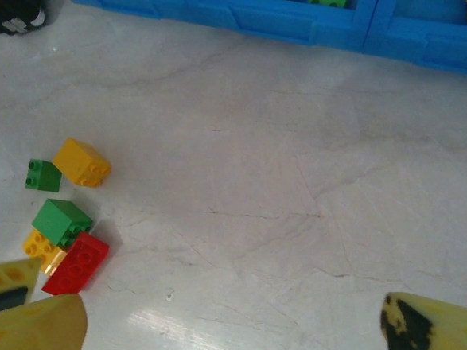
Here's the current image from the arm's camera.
Q1. From the gripper's perspective, how far above or below its aim is the blue tray at 421,32? Use a full sentence.
A1. To bring the jaws onto the blue tray at 421,32 vertically in the wrist view, the gripper should travel 7.7 cm up.

Q2. Tell the distance of the fingers tips to the green lego at 59,220. Reply in plain English.
A2. Distance from the fingertips to the green lego at 59,220: 26.9 cm.

Q3. Is the gap between the fingertips and the yellow block at 78,161 smaller than 20 cm?
A3. nope

Q4. In the direction the fingers point, how far is the blue tray at 421,32 ahead of the jaws? Use a full sentence.
A4. Along the gripper's pointing direction, the blue tray at 421,32 lies ahead of the fingertips by 17.3 cm.

Q5. The blue tray at 421,32 sits on which side of the fingers, left or right? Use a full sentence.
A5. Relative to the end effector, the blue tray at 421,32 falls on the right.

